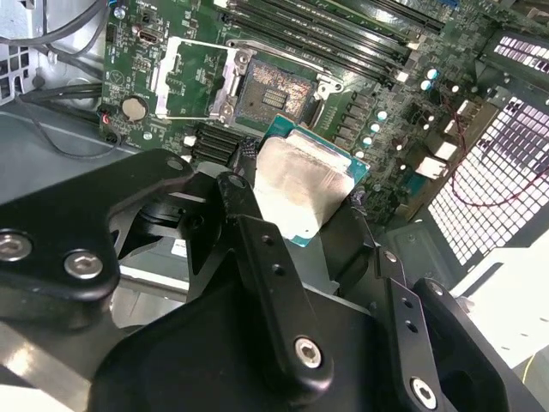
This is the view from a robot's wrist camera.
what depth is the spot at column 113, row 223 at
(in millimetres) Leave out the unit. 77
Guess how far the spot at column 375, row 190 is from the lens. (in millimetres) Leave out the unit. 344
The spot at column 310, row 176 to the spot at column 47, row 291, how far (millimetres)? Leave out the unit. 103
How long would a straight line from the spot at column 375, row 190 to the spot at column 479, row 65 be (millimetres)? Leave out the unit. 137
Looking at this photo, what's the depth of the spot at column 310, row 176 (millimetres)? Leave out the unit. 140
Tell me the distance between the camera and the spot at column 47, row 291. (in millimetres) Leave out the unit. 55
